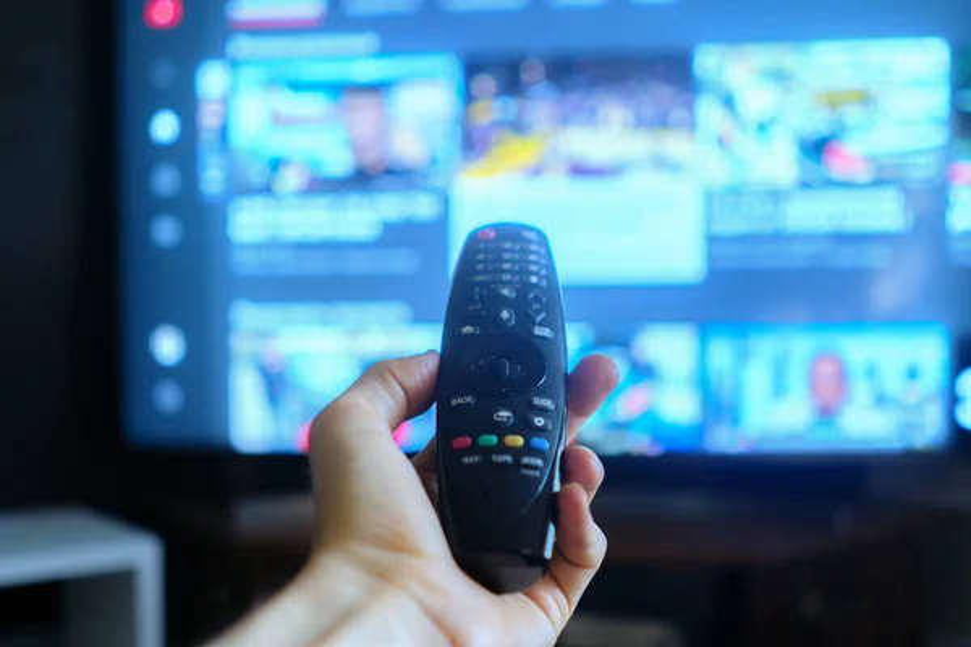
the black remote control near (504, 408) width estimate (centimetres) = 5.2
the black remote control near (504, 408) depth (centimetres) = 58.1
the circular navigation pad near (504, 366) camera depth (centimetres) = 58.6
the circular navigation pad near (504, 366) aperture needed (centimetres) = 3.3
